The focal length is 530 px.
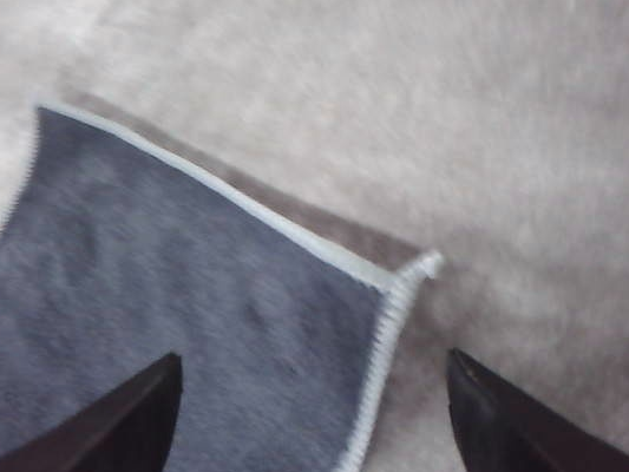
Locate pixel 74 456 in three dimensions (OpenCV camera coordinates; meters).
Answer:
(-0.036, 0.033, 0.080)

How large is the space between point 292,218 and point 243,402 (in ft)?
0.214

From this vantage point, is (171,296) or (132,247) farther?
(132,247)

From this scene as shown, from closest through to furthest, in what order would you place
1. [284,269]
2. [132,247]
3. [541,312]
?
[541,312]
[284,269]
[132,247]

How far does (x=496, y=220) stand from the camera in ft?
0.497

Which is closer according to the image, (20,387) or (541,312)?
(541,312)

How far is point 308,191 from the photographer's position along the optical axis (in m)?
0.191

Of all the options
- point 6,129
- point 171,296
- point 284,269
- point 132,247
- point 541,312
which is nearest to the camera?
point 541,312

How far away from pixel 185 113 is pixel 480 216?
14.8 centimetres

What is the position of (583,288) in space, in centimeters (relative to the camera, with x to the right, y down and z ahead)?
(6.7, 1.3, 13.4)

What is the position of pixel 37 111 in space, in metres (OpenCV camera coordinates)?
(-0.148, -0.066, 0.286)

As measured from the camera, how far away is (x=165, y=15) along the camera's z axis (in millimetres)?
277

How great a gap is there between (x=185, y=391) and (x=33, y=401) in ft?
0.300

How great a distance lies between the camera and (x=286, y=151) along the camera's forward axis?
0.666 feet

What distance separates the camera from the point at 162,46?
0.271 meters

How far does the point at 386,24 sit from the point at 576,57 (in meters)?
0.069

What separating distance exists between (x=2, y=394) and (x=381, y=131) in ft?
0.700

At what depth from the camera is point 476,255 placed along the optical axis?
0.496 feet

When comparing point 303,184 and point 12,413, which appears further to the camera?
point 12,413

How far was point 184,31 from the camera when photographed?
264 millimetres

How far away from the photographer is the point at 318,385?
16.5 cm

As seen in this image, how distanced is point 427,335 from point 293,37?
136 millimetres

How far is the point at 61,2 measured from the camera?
1.150 ft
